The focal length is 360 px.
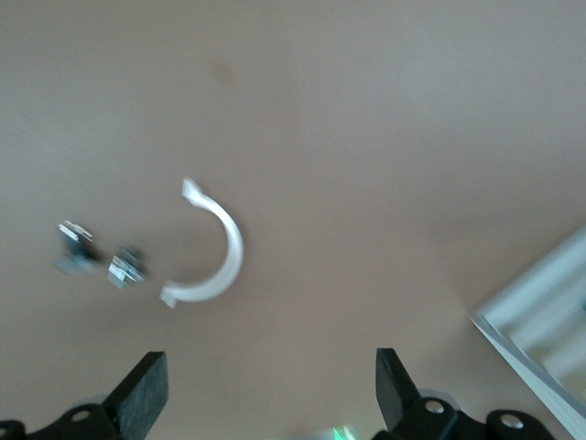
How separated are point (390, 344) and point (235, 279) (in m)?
0.285

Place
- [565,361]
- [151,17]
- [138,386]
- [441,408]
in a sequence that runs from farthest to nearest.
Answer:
[565,361]
[151,17]
[138,386]
[441,408]

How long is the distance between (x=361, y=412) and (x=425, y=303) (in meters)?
0.230

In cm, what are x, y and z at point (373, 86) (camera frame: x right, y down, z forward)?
(11.2, -19.9, 51.3)

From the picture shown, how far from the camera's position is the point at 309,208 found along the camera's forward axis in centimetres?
54.9

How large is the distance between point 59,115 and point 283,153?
32.7 centimetres

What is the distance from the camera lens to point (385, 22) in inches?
19.49

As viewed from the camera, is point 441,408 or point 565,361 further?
point 565,361

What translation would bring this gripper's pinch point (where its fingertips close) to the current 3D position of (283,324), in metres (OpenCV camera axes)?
(-0.010, 0.106, 0.426)

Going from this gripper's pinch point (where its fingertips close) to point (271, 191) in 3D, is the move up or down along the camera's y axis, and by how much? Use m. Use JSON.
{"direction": "up", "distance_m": 0.112}

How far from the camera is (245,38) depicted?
49.4cm

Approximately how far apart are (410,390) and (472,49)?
0.541 metres

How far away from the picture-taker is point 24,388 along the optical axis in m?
0.600

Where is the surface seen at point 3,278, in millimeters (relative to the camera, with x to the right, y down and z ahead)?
(-463, 86, 557)

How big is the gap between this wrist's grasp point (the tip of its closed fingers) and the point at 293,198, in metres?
0.394

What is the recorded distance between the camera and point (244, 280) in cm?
57.1

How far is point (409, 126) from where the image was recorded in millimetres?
527

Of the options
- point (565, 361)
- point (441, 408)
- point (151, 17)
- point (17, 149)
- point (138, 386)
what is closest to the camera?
point (441, 408)

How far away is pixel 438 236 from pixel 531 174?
170 millimetres

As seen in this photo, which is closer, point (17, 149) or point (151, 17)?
point (151, 17)

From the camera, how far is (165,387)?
0.497 feet

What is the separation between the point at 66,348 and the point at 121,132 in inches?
14.63

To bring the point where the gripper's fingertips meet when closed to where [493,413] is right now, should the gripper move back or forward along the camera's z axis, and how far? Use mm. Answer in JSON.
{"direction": "back", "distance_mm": 64}

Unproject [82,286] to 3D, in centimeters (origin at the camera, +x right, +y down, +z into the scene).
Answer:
(-34.1, 10.0, 56.4)

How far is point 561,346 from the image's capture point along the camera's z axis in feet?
1.886

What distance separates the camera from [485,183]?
0.549 m

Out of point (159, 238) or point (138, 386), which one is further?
point (159, 238)
